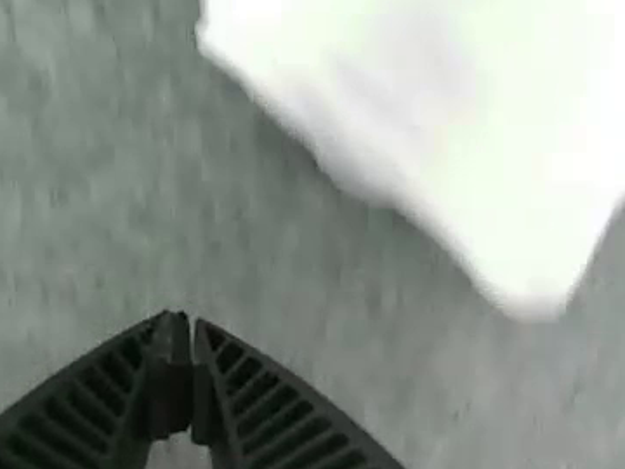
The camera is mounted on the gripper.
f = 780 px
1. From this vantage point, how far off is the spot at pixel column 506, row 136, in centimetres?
23.0
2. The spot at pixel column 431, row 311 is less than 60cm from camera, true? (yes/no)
Yes
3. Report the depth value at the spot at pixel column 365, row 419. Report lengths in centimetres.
25.9
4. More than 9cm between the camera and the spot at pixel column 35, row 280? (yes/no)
Yes
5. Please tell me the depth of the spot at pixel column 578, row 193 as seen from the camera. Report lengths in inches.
9.3
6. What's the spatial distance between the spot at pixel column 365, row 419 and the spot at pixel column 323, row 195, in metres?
0.074
